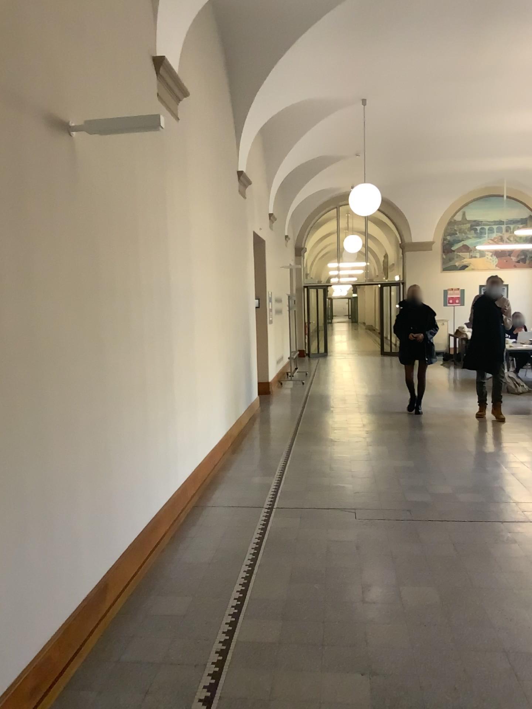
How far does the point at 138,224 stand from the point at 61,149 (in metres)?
1.00

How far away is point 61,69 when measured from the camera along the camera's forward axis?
2598mm

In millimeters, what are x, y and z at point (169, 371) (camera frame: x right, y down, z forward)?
(-690, 176, 4246)

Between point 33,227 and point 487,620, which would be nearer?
point 33,227

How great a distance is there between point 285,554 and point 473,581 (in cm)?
110

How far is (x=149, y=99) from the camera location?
3816mm

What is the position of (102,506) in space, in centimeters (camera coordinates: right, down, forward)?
(-82, 81, 296)

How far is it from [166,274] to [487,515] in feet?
9.34

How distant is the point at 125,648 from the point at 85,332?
146cm

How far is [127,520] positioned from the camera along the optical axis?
3.36m

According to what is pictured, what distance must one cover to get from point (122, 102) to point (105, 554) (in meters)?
2.48

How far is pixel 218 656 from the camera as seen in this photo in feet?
8.54

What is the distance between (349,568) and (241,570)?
63 cm

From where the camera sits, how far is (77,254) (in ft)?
8.98

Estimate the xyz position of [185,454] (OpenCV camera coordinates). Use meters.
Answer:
(-0.64, 0.87, 4.78)

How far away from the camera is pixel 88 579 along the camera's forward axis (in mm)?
2781

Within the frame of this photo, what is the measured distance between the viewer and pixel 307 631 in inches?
109

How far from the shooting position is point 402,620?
2.85 m

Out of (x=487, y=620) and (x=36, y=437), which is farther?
(x=487, y=620)

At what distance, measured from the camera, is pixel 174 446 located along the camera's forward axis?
4406mm
